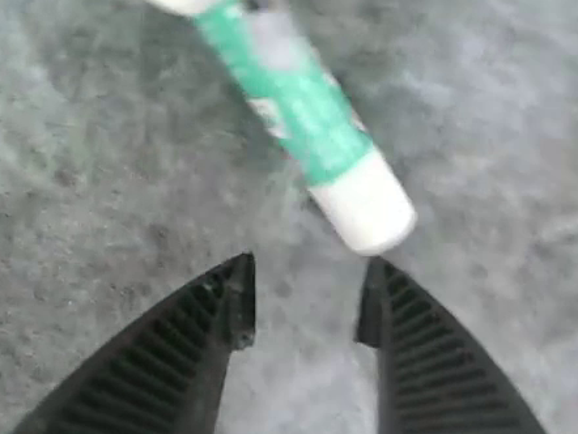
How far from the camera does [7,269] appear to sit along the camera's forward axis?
0.176 meters

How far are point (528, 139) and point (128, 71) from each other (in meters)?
0.108

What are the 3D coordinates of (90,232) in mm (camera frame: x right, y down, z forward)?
(-57, 4, 171)

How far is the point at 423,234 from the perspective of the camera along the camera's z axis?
0.170 meters

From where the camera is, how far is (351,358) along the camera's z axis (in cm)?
18.9

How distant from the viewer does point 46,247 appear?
0.173 m

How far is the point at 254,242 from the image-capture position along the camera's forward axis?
171 millimetres

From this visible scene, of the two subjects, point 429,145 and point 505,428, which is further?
point 429,145

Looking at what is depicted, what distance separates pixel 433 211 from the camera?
0.547ft

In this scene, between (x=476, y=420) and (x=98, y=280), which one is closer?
(x=476, y=420)

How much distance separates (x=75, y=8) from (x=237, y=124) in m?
0.050

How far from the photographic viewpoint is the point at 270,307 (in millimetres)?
181

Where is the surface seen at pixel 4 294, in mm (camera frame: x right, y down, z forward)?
(-85, 23, 180)

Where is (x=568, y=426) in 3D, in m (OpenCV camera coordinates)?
(0.093, 0.070, 0.199)

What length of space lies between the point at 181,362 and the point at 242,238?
2.83 inches

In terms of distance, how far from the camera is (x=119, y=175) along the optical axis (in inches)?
6.47

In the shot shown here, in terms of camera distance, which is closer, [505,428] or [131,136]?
[505,428]

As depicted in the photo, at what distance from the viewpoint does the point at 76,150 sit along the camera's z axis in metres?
0.162

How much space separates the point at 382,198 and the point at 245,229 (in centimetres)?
4.2

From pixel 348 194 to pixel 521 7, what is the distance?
0.064 meters

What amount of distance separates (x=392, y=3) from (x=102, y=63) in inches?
2.99
